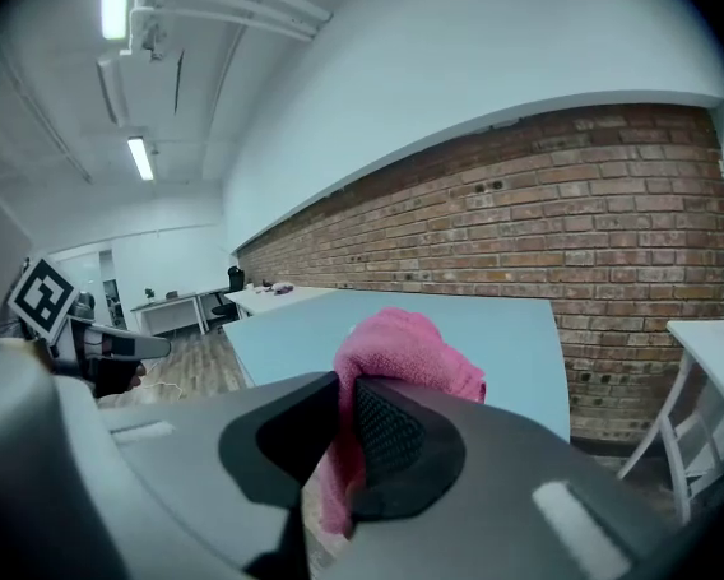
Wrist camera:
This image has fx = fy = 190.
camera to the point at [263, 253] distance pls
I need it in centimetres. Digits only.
230.1
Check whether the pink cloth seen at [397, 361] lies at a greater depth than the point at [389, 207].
No.
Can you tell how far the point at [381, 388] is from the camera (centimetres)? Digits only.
9.1
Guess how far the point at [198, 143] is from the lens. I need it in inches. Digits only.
73.0
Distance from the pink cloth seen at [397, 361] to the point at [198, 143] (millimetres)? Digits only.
3747
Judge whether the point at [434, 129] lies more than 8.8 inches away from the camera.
Yes.
